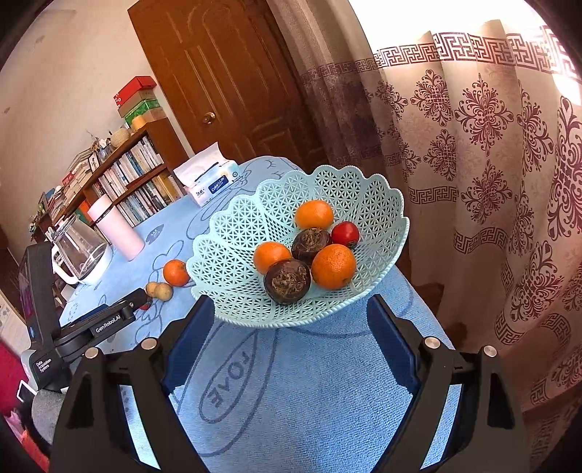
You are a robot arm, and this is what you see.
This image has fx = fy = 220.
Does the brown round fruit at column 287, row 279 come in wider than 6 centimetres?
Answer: No
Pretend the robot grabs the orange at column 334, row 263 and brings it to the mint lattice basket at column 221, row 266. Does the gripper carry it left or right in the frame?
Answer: Left
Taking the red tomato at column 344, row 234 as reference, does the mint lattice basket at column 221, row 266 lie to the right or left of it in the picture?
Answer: Left
